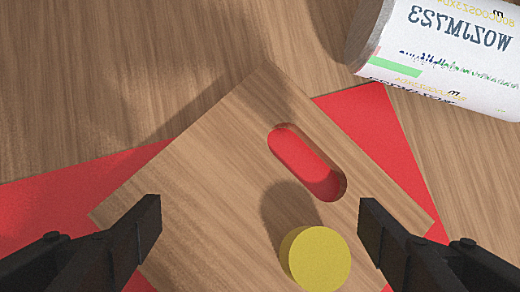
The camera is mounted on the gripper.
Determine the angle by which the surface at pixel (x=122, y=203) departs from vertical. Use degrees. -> 90
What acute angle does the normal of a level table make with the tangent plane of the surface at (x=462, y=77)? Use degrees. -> 27
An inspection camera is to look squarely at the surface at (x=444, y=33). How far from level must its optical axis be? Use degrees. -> 59
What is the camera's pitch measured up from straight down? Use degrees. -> 15
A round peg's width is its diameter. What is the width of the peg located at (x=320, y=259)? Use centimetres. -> 3.2
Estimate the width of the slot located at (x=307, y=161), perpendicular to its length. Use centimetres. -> 2.4
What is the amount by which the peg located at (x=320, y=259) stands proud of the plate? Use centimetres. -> 2.4
